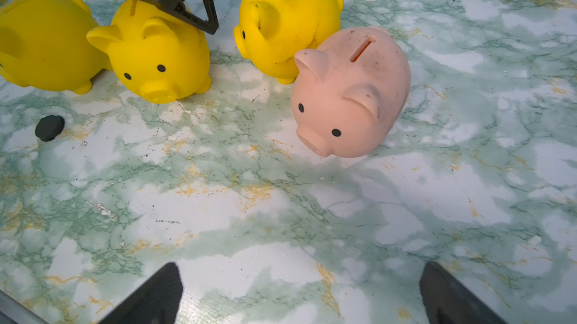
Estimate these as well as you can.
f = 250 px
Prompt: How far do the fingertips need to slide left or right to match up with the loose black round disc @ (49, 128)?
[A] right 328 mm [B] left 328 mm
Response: B

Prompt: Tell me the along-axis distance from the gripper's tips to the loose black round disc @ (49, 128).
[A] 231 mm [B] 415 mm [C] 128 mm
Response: A

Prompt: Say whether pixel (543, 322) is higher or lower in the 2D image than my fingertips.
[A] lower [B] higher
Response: A

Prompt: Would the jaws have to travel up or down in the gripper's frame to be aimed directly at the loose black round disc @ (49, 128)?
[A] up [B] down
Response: B

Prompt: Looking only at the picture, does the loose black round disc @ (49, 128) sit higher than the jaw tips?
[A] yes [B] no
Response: A

